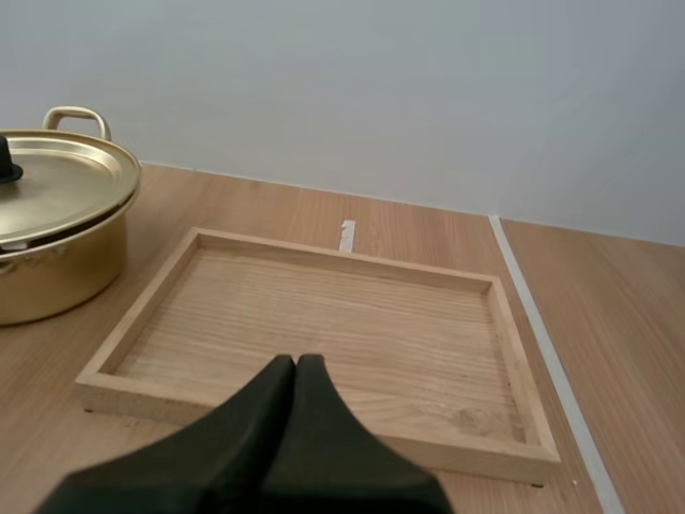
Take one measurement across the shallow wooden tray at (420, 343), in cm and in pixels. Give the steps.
Physical size ≈ 26.0 cm
Opposite edges: (124, 316), (533, 384)
Size in the image = √((533 - 124)² + (384 - 316)²) = 415 px
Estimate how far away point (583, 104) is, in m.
0.402
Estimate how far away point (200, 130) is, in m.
0.452
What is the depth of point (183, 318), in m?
0.284
